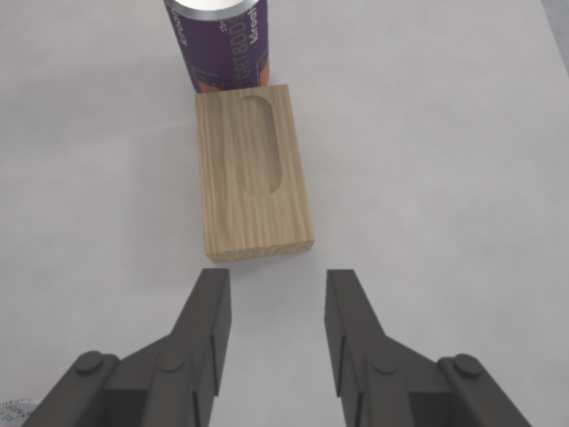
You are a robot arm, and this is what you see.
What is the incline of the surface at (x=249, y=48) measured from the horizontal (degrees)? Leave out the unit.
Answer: 90
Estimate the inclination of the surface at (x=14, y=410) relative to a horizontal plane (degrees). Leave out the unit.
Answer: 66
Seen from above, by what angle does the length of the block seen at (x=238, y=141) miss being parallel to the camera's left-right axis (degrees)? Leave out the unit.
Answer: 82
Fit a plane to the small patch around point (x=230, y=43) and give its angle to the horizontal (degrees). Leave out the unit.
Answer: 90
